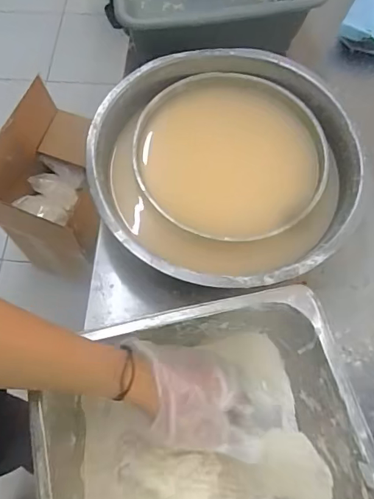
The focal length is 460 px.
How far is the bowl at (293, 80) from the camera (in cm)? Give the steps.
Edge pixels: (85, 168), (364, 168)
Physical size ~ 41.6 cm
Size in the image = 364 - 85 = 279 px
Depth = focal length * physical size / size in the image = 460 * 41.6 / 279 = 68.6 cm
